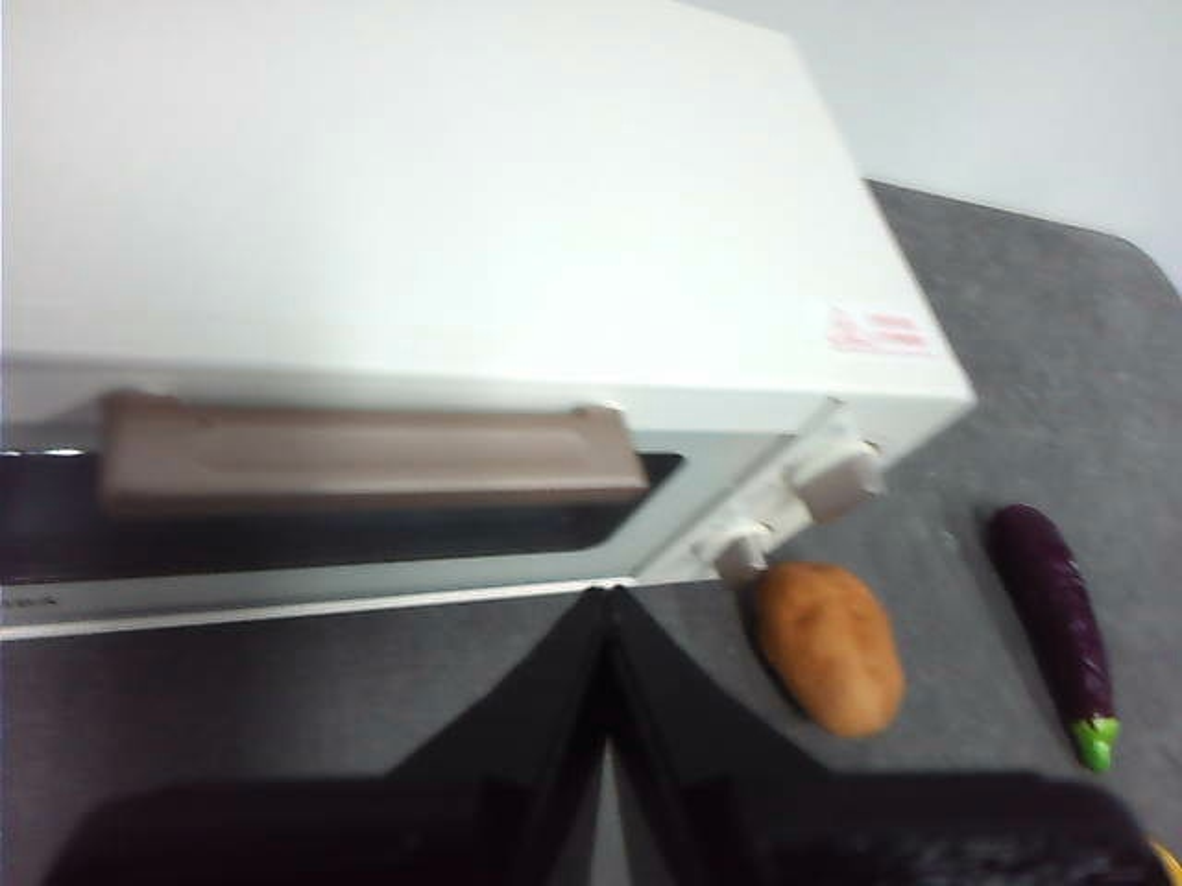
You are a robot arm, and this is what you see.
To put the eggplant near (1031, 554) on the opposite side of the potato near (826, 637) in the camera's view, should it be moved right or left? Left
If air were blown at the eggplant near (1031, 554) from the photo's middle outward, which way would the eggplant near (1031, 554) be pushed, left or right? Right
